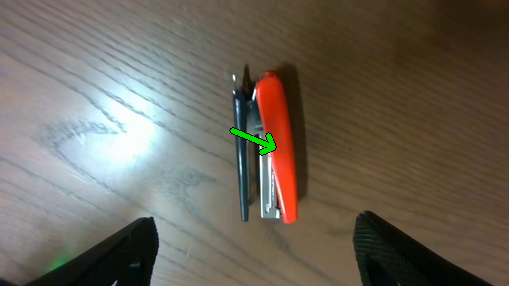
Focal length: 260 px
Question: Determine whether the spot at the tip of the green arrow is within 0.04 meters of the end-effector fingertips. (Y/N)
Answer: N

